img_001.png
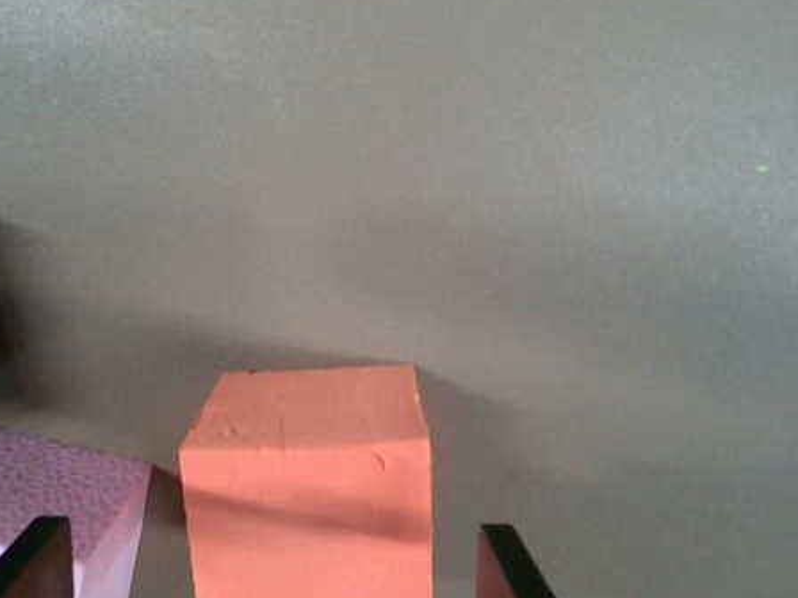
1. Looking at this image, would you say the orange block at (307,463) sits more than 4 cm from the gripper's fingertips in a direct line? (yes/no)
No.
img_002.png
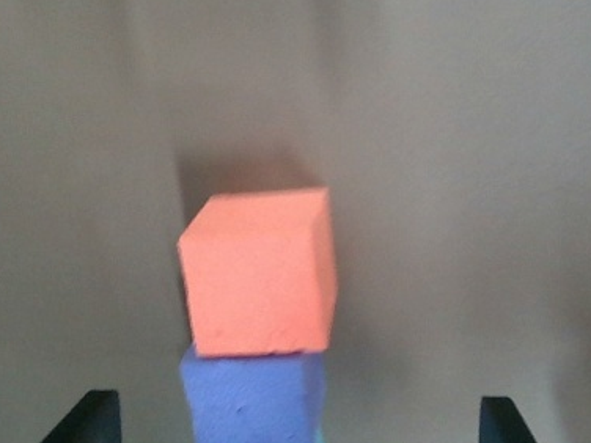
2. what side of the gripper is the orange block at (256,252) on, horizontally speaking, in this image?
Left.
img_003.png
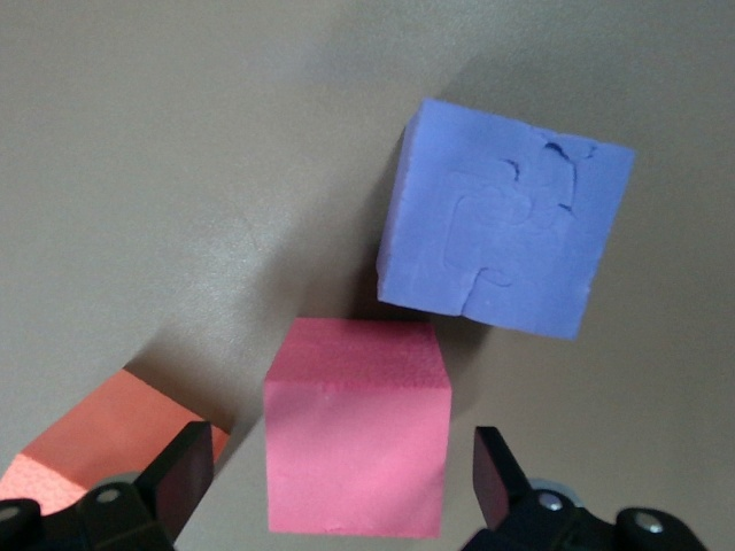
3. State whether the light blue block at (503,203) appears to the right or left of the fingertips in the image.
Right.
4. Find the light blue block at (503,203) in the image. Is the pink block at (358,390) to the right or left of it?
Left.
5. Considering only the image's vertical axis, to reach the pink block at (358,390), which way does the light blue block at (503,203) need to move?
Down.
